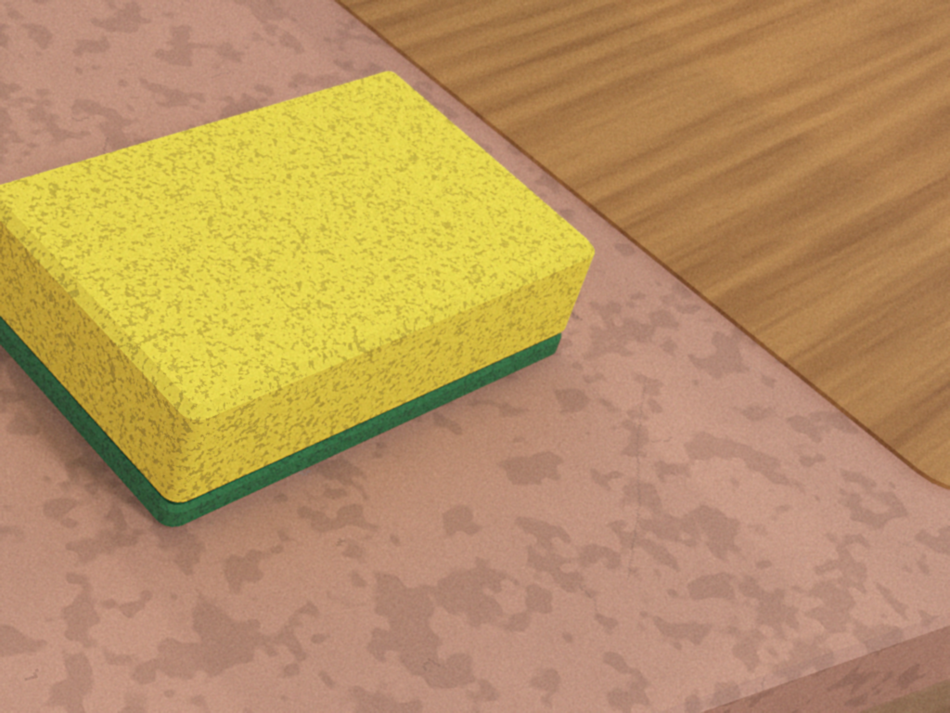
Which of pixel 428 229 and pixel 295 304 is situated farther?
pixel 428 229

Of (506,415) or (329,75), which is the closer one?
(506,415)

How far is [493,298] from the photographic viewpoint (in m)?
0.373

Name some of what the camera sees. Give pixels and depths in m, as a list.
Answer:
- sponge [276, 288]: 0.355 m

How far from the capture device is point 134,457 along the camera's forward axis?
34.4 centimetres

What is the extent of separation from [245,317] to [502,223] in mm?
68

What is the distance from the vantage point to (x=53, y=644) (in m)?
0.320

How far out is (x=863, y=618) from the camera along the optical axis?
0.377 meters

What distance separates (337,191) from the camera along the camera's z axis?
383 mm

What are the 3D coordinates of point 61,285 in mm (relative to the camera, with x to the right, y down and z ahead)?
(-77, -13, 343)

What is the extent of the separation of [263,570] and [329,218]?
7.5 cm

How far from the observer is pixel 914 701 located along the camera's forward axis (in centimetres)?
167.3

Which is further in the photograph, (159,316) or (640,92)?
(640,92)

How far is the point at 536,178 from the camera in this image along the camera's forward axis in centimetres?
46.1

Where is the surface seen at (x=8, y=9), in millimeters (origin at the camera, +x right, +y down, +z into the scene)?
(-115, -85, 455)

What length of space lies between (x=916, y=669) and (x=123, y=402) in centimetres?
17.7

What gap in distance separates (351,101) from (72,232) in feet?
0.267

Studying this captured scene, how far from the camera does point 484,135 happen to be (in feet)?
1.538
